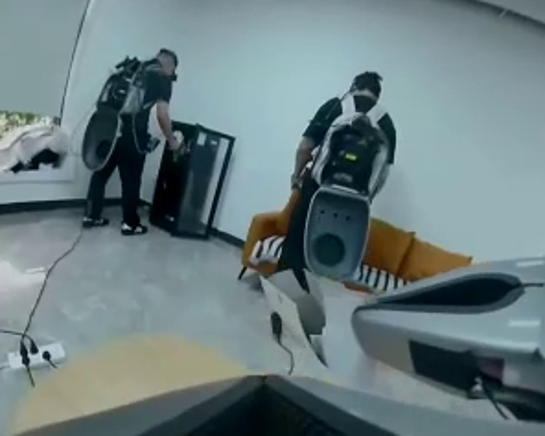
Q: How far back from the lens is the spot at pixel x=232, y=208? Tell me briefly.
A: Close to 265 centimetres.
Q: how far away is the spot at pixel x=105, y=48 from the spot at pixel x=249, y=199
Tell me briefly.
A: Straight line: 201 centimetres.
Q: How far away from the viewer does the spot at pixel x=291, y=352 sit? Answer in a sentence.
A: The spot at pixel x=291, y=352 sits about 136 centimetres away.
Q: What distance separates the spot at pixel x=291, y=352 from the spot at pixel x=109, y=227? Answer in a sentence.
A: The distance is about 184 centimetres.
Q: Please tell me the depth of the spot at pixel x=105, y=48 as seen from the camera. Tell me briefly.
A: Roughly 217 centimetres.
